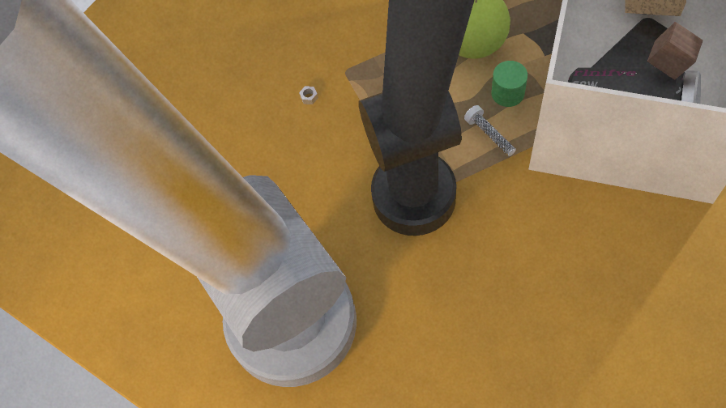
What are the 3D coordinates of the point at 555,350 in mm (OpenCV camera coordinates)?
(195, 149, 822)

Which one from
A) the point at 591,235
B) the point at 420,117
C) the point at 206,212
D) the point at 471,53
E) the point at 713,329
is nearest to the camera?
the point at 206,212

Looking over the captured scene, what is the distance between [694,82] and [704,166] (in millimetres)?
86

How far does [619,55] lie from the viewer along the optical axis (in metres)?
0.960

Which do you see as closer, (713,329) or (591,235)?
(713,329)

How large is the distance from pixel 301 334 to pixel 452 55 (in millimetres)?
340

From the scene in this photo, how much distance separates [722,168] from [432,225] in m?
0.298

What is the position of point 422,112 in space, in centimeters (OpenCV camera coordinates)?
(4.9, -7.4, 65.9)

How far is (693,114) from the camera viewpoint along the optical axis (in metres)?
0.748

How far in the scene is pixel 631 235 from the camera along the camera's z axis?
87.0 centimetres

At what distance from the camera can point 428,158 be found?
785 mm

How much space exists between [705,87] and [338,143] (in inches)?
17.01

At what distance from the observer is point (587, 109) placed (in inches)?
30.89

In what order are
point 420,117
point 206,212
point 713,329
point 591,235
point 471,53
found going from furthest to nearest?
1. point 471,53
2. point 591,235
3. point 713,329
4. point 420,117
5. point 206,212

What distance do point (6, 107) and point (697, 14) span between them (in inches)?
34.17

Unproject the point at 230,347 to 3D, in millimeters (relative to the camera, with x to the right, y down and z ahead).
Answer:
(-134, 145, 819)

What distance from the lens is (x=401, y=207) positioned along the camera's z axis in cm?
86.9

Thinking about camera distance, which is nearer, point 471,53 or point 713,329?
point 713,329

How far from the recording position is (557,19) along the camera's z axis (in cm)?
100.5

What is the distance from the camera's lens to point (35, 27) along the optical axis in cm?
34.2

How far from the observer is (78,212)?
941 millimetres

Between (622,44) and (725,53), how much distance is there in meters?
0.116

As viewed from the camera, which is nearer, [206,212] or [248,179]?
[206,212]
